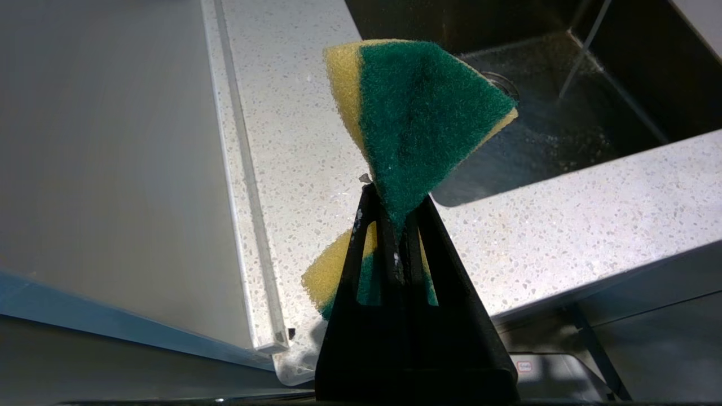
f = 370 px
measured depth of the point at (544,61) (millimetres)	700
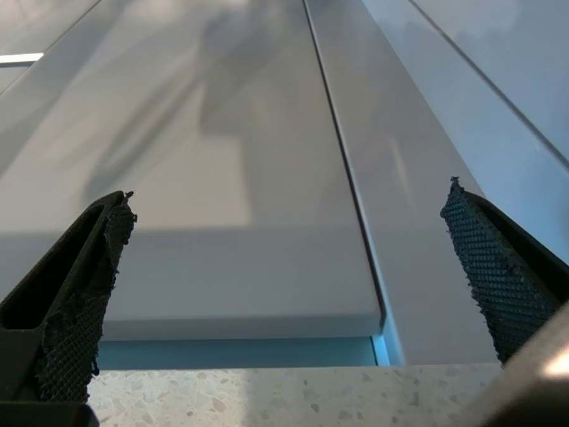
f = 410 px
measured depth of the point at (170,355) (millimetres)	186
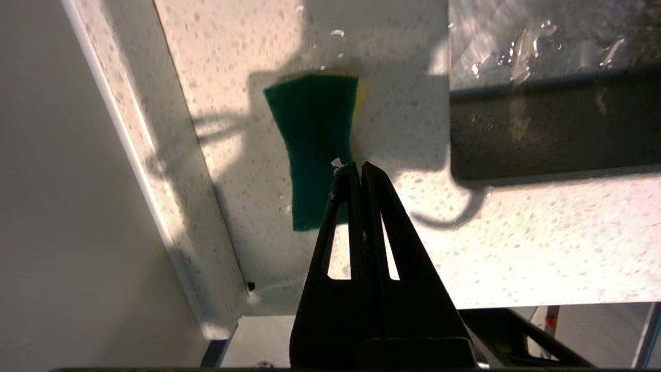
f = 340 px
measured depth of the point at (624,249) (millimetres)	215
